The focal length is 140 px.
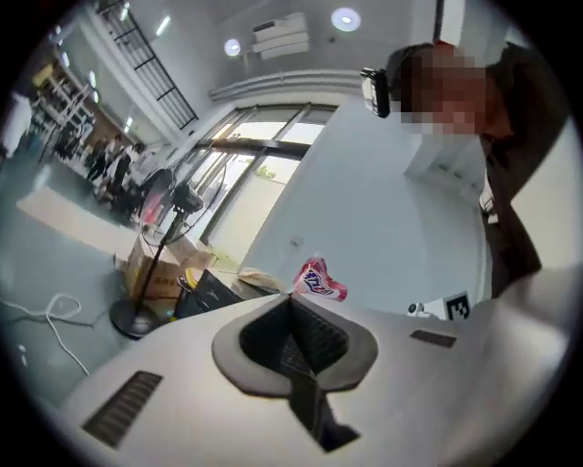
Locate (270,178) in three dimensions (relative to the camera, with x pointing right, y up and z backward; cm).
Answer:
(-33.8, 81.4, -212.8)

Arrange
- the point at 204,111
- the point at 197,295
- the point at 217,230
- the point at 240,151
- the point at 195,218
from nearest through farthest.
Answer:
the point at 197,295 < the point at 217,230 < the point at 195,218 < the point at 240,151 < the point at 204,111

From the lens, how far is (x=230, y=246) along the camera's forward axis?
178.8 cm

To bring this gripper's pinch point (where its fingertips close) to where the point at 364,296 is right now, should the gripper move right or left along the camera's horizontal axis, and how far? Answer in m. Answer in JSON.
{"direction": "right", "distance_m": 0.578}

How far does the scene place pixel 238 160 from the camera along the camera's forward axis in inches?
100.34

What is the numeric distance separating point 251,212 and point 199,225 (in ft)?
3.46

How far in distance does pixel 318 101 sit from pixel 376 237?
146.38 inches

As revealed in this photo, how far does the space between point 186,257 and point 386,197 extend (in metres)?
2.17

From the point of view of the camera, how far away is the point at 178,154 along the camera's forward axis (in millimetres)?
2952

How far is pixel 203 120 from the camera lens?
11.123 ft

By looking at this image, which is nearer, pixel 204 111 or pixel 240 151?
pixel 240 151

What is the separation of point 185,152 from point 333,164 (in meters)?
4.21

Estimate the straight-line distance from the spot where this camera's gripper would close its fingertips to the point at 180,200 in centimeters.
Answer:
109.4

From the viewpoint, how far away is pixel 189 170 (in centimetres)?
281.6

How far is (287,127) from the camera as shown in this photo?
254.0 cm

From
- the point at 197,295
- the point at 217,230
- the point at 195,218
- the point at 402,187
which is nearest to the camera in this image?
the point at 197,295

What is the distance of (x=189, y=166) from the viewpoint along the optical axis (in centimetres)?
288.3

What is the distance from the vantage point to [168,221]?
2.34 metres

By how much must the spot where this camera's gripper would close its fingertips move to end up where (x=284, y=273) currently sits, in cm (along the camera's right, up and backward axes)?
(-6.5, -33.8, -106.6)

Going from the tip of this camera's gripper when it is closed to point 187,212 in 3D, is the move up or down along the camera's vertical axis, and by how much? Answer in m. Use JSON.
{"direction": "up", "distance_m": 0.170}

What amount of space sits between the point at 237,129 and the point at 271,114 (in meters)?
1.02

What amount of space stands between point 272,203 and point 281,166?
76.9 centimetres

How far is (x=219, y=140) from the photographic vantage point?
9.598 ft

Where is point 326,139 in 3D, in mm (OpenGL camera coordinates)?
(502, 1271, -1714)

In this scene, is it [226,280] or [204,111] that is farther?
[204,111]

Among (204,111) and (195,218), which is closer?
(195,218)

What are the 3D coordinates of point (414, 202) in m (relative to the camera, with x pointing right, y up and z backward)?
(1.256, 0.264, -1.116)
